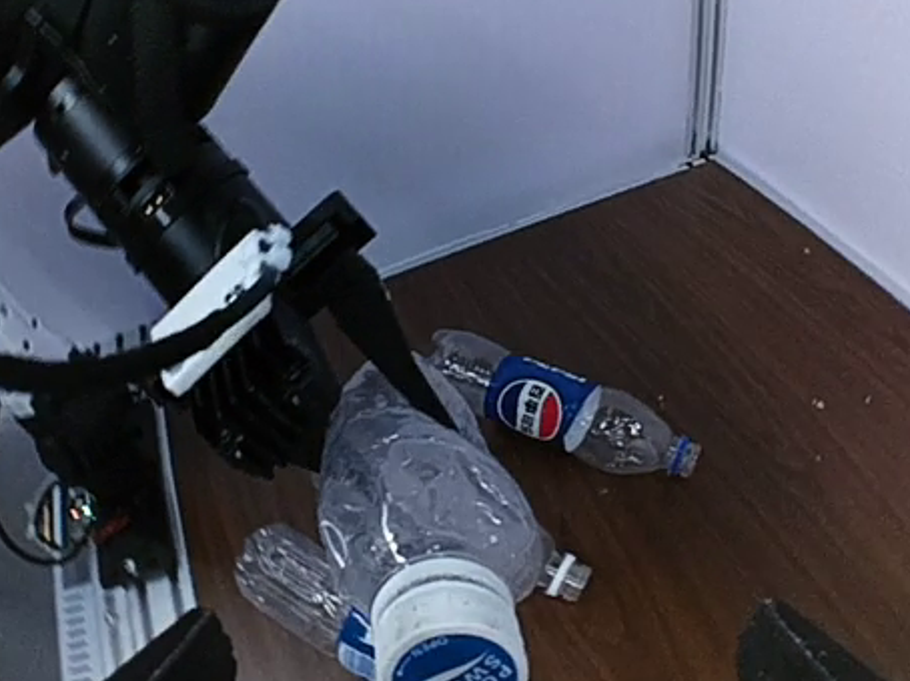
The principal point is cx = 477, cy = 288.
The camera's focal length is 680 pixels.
What would the camera-frame (x right, y down, z forward) coordinates of the Pepsi bottle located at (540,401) be, in meters, if you shifted the origin to the gripper's fingertips?
(0.046, 0.030, 0.412)

